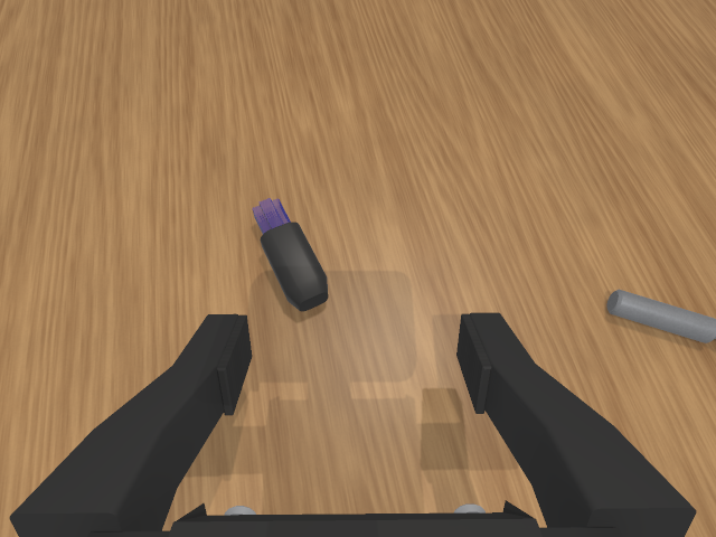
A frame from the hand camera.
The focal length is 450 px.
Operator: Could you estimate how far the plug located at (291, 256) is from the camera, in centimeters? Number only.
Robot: 17.0
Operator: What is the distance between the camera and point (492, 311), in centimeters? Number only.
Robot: 18.1
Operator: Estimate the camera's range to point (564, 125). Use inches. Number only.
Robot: 9.0
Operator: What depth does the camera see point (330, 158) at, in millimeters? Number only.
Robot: 212
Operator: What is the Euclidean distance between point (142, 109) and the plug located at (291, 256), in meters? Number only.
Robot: 0.119
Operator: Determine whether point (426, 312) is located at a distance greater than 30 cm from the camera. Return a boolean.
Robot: false
